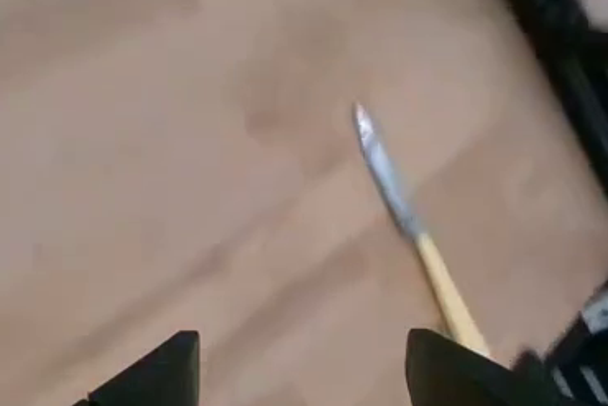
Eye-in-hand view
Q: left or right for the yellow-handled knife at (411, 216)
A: right
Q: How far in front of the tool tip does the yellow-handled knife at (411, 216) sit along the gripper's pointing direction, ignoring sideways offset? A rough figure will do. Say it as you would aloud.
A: thirty centimetres
